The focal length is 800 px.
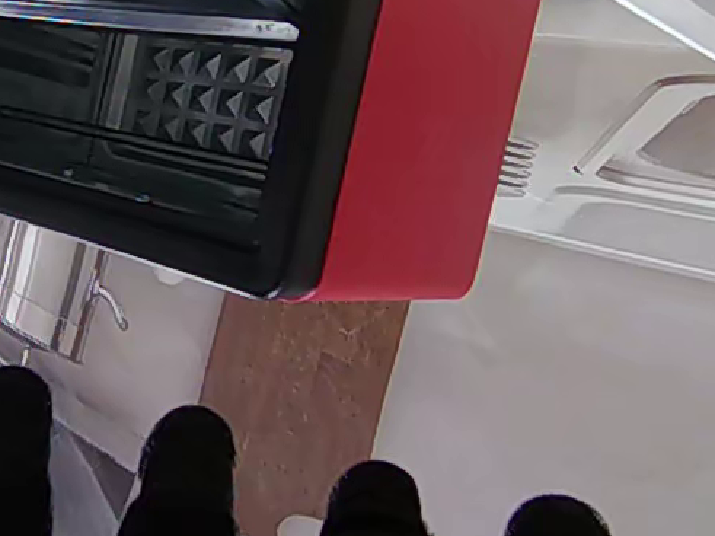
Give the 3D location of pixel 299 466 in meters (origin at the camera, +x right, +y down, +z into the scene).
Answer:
(-0.046, 0.143, 0.597)

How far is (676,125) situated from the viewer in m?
0.483

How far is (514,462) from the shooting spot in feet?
1.781

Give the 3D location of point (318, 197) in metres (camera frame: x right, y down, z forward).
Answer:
(-0.012, -0.021, 0.233)

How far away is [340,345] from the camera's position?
58.1 centimetres

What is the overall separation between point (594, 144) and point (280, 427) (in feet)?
0.957

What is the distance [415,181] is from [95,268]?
0.489 m

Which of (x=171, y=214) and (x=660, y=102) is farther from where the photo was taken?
(x=660, y=102)

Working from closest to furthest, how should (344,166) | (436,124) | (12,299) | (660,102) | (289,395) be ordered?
(344,166) → (436,124) → (660,102) → (289,395) → (12,299)

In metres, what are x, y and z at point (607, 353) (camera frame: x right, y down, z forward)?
(0.143, 0.048, 0.521)

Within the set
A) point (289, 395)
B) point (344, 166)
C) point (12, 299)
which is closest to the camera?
point (344, 166)

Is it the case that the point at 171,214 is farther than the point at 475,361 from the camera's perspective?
No

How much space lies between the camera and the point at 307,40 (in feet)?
0.753

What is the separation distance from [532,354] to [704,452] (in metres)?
0.102

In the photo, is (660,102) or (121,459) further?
(121,459)

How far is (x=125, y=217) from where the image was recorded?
25.7 cm

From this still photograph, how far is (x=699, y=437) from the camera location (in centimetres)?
49.8

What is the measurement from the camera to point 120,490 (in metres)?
0.684

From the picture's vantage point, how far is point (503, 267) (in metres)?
0.548

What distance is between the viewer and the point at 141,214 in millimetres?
257

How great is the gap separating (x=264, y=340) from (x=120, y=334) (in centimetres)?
15.6

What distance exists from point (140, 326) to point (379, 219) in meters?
0.451

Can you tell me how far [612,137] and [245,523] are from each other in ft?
1.256
